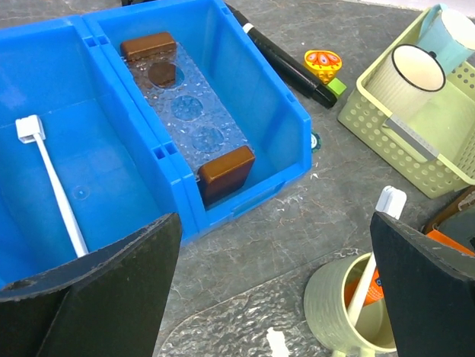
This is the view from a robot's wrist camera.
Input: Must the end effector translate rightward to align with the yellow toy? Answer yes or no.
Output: Yes
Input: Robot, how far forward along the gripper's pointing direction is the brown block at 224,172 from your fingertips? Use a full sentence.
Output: Moving straight along its axis, the tool tip reaches the level of the brown block at 224,172 after 0.13 metres.
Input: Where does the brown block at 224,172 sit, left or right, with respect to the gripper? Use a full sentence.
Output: Relative to the end effector, the brown block at 224,172 falls on the left.
